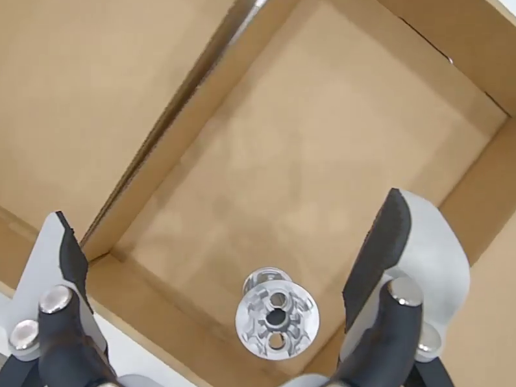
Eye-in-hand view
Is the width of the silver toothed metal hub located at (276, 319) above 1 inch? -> Yep.
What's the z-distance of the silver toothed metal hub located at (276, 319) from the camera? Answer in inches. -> Roughly 8.5 inches.
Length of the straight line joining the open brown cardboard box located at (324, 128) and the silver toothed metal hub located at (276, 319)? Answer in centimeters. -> Roughly 15.3 centimeters.
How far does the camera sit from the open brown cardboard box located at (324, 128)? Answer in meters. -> Roughly 0.264 meters.
